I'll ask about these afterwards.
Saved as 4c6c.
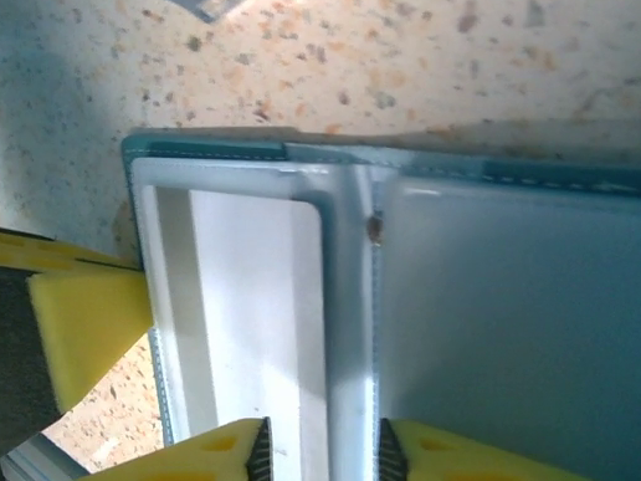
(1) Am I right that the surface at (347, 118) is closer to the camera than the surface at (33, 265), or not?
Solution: yes
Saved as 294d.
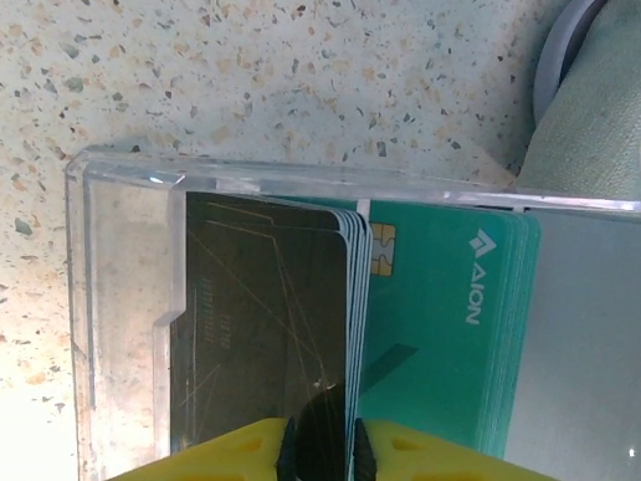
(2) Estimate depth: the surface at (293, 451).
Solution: 0.085 m
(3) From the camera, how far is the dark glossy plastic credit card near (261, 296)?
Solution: 0.089 m
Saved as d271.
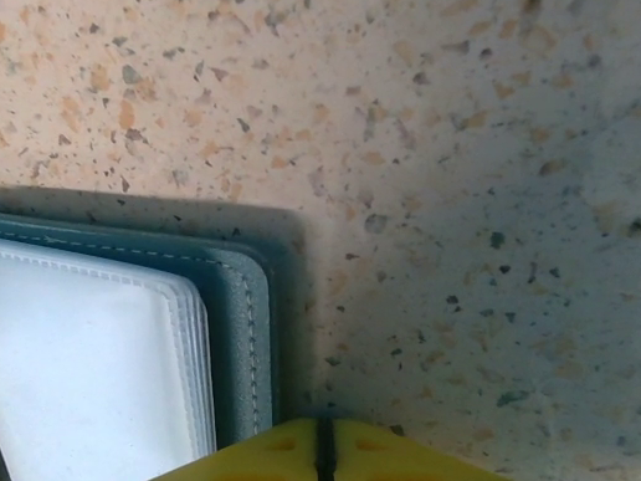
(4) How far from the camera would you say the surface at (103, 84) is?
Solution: 0.080 m
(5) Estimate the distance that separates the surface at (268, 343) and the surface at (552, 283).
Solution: 0.045 m
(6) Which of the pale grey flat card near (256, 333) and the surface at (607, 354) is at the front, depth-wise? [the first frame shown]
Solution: the surface at (607, 354)
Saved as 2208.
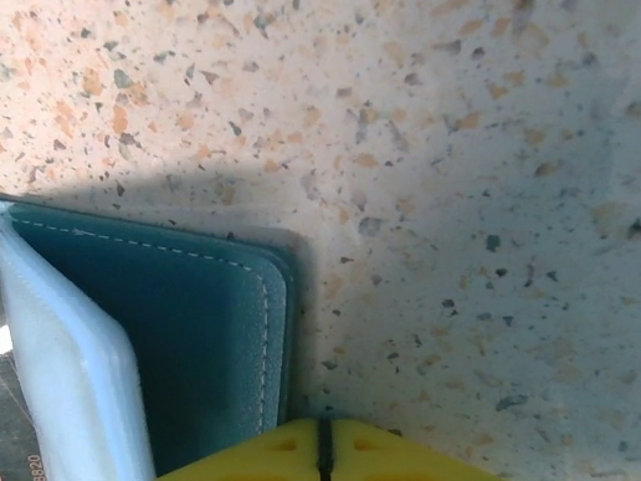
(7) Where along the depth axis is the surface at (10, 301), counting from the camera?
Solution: 0.091 m
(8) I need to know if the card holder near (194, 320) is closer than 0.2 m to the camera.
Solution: yes
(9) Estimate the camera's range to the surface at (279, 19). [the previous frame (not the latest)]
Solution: 0.069 m
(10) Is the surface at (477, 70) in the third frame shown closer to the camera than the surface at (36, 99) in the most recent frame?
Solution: yes
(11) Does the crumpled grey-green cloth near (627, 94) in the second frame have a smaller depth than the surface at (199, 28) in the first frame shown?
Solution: no
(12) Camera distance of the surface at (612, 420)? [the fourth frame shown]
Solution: 0.074 m
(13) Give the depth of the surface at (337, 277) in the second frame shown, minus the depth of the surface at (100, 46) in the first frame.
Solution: -0.053 m
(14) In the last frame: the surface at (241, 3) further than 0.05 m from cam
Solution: yes
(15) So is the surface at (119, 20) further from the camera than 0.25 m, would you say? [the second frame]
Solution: no
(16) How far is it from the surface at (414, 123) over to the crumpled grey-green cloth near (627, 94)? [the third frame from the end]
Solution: 0.059 m
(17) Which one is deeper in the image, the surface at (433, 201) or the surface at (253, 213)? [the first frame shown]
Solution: the surface at (253, 213)
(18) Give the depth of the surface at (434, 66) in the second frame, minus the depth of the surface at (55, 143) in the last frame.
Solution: 0.065 m
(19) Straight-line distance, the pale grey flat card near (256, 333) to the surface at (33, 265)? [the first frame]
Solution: 0.056 m
